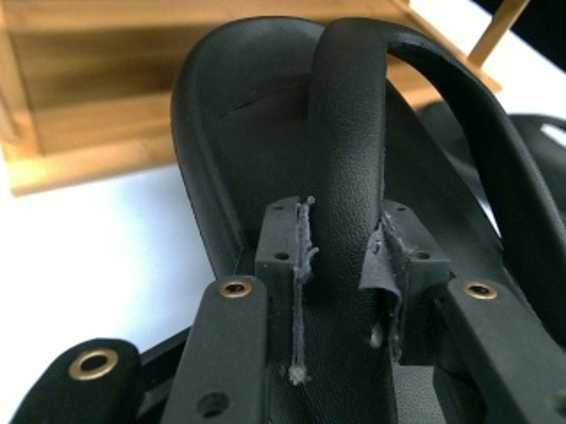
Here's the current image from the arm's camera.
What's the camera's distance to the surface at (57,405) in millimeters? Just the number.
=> 52
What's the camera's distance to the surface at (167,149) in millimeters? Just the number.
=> 261
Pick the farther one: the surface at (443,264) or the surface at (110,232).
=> surface at (110,232)
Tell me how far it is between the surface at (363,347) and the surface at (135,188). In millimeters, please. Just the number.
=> 202
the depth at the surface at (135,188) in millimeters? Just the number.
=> 248
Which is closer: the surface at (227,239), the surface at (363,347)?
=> surface at (363,347)
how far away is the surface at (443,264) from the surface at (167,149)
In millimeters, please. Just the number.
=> 221
